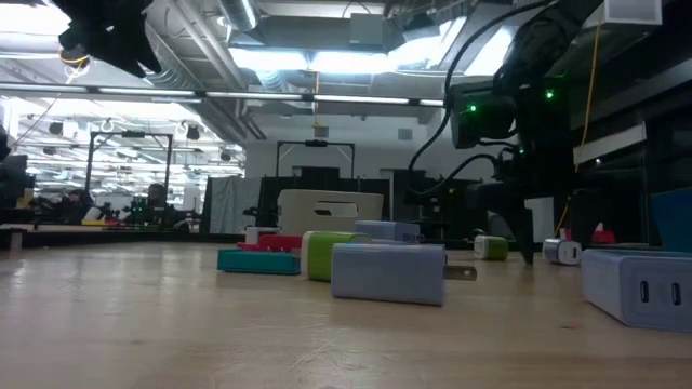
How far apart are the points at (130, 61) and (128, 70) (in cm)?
1.6
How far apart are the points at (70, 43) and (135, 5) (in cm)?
15.4
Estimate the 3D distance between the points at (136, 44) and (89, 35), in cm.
7.7
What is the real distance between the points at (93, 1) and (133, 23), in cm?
5.0
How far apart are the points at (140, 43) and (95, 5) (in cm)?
6.1
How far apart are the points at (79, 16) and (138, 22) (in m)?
0.068
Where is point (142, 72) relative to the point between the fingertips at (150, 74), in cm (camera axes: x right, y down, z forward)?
-1.9, -0.5, 1.0
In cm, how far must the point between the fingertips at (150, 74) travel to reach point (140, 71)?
2.3
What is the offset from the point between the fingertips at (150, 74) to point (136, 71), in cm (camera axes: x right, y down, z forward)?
-2.4, -0.5, 0.3
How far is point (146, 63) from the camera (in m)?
0.505
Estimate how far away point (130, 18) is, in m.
0.428
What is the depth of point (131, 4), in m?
0.428
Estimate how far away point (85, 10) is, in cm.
45.1
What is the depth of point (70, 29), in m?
0.500
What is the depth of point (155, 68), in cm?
51.8
